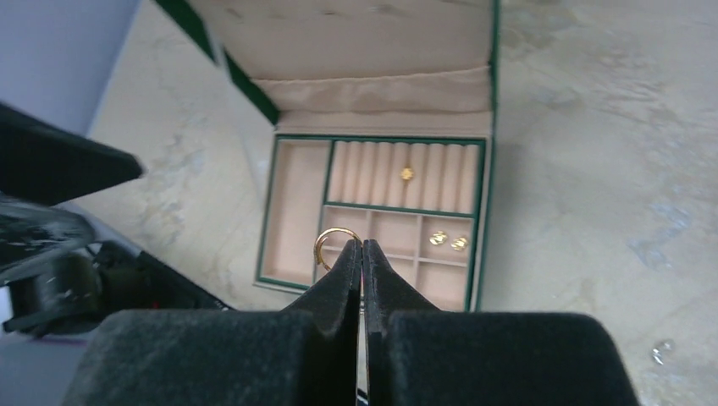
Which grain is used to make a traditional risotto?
Short-grain rice, such as arborio
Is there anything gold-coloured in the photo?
Yes, there is.
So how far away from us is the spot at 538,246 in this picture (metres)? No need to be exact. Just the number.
0.35
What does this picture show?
A dark gripper holds a gold-coloured hoop above an open green jewelry box with a pale lining, which sits on a mottled grey surface and has a few small gold pieces inside.
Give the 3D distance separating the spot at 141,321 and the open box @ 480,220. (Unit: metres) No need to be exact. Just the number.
0.30
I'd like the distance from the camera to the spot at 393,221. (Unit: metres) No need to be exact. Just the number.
0.36
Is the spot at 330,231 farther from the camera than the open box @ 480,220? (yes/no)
Yes.
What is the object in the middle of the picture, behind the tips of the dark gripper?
An open jewelry box
